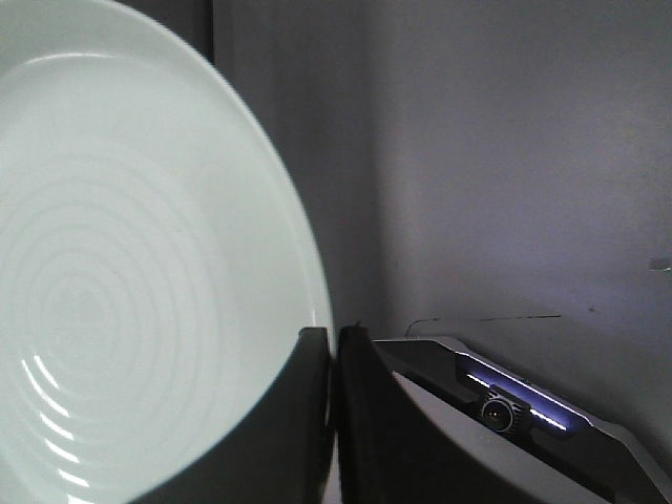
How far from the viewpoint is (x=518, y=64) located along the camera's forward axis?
984 millimetres

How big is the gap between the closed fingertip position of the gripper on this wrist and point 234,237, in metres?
0.04

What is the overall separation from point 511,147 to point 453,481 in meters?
1.01

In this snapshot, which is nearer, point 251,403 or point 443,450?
point 443,450

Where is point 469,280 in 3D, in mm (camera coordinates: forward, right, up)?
(1042, 271, -93)

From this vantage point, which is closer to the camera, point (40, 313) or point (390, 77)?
point (40, 313)

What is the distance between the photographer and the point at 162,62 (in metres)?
0.14

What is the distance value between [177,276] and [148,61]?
0.06 m

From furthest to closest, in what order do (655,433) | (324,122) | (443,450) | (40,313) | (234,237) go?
1. (324,122)
2. (655,433)
3. (40,313)
4. (234,237)
5. (443,450)

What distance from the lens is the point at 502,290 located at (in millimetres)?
1022

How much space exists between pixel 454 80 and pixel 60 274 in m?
0.98

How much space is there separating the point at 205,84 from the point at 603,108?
962mm

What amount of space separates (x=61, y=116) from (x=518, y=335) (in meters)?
0.99

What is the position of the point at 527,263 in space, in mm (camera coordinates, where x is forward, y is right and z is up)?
(1004, 372, -55)

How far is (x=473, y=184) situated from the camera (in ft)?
3.38

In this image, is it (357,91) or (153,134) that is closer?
(153,134)

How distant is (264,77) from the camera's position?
1167 mm

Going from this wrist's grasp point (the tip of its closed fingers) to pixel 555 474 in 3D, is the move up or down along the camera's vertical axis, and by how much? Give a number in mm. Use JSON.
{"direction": "down", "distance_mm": 324}

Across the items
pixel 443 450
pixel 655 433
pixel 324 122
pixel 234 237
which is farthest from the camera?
pixel 324 122

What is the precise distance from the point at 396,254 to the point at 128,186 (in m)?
0.97

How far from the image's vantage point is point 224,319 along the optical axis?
0.465 ft

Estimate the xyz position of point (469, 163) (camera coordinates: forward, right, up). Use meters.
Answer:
(1.030, 0.268, 0.142)

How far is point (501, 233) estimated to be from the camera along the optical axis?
1019mm

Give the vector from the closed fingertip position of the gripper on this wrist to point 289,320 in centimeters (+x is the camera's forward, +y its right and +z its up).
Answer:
(1.6, -1.2, 0.7)

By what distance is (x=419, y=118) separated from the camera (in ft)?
3.46

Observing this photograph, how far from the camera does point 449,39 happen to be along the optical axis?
1.02 meters

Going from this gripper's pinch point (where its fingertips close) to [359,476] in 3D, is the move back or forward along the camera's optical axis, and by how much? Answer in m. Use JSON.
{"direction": "back", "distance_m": 0.055}
